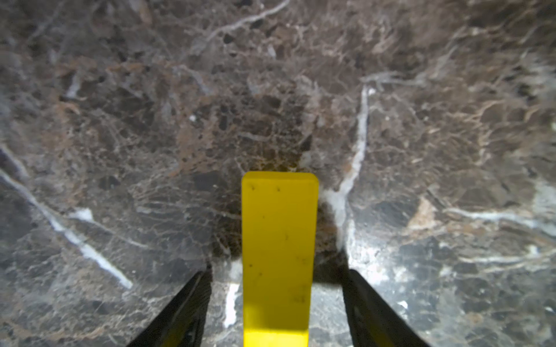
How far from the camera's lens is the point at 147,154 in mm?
89

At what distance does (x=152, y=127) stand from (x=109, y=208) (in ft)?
0.145

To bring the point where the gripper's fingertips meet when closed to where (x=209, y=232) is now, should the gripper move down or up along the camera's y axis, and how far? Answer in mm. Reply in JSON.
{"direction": "up", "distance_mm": 21}

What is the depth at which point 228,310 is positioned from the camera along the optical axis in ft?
0.337

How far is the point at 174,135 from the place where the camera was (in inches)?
3.42

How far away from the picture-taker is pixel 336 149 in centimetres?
8.5

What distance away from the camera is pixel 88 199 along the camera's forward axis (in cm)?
9.4

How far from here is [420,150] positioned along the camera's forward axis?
8.4 centimetres

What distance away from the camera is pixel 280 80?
0.265ft

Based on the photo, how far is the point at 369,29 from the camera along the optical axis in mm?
76

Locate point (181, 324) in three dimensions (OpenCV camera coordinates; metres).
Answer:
(-0.033, 0.052, 0.069)

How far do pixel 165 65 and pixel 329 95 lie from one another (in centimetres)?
6.9

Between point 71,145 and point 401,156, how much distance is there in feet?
0.488

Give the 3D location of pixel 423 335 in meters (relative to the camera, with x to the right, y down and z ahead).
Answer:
(0.078, 0.082, 0.101)

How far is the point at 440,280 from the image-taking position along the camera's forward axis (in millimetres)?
95

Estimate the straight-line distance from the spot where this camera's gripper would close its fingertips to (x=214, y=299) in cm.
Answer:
3.4

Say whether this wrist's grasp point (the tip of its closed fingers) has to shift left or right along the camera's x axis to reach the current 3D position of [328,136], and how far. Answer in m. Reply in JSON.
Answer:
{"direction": "right", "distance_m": 0.024}

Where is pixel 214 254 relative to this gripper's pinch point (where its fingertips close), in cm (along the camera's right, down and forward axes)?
(-2.9, -1.1, 0.2)

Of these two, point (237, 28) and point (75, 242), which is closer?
point (237, 28)

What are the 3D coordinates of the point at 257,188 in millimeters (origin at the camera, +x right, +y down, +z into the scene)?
(-6, 7, 73)

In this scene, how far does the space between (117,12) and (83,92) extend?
0.035 metres

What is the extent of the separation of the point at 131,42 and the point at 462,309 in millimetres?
193
